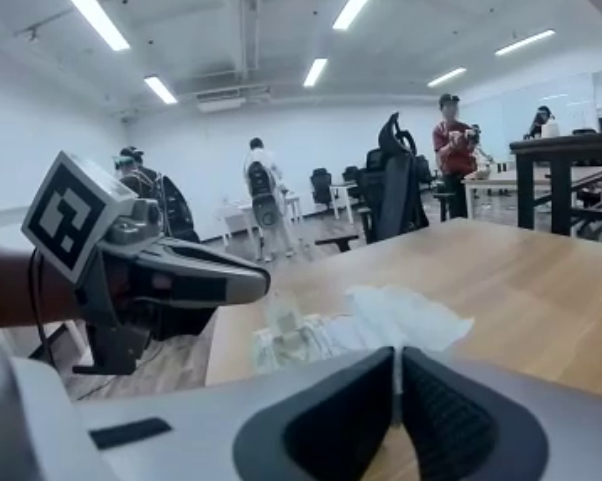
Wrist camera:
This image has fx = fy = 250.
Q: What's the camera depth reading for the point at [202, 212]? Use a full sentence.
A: Seen from the camera, the point at [202, 212] lies at a depth of 5.71 meters.
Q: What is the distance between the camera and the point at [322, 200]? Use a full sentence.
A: From the lens, the point at [322, 200] is about 5.84 meters away.
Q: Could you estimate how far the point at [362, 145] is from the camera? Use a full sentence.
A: From the viewpoint of this photo, the point at [362, 145] is 5.72 meters away.
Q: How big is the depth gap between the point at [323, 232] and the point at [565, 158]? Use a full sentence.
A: Along the optical axis, the point at [323, 232] is offset behind the point at [565, 158] by 4.11 meters.
